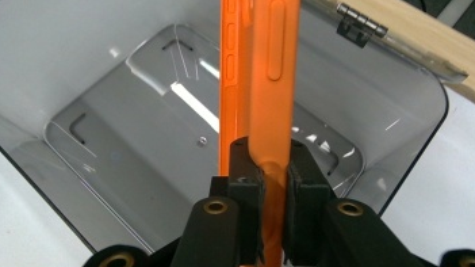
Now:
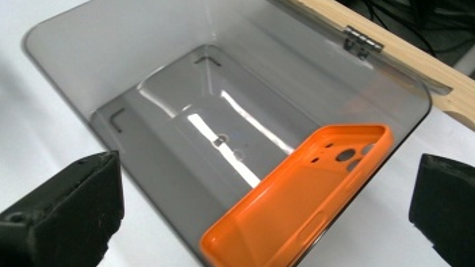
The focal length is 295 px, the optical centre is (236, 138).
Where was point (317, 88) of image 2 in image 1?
[305, 69]
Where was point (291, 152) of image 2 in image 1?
hidden
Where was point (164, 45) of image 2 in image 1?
[123, 32]
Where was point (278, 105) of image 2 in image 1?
hidden
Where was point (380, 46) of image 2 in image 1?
[384, 30]
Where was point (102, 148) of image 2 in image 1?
[62, 167]
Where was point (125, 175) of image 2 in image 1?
[95, 194]
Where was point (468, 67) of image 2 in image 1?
[457, 11]
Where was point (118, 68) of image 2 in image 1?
[70, 67]
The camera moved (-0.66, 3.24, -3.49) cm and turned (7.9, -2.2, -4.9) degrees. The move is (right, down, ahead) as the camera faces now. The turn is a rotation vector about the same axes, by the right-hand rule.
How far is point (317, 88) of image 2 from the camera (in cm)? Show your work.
Same point in image 1: (305, 69)
Lens distortion: small
Corrected for the turn = (305, 69) rotated by (-7.9, 2.2, 4.9) degrees = (319, 117)
Shift in y = 117 − 88 = 29 px
Pixels from centre = 117 − 138 = -21 px
Depth = (focal length × move down − pixels from centre × move ahead) ÷ shift = (295 × 3.24 − (-21) × (-3.49)) ÷ 29 = (955.8 − 73.29) ÷ 29 = 882.51 ÷ 29 = 30.4 cm
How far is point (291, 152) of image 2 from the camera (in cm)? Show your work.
Same point in image 1: hidden, so can't triangulate
Estimated depth ≈ 26.8 cm
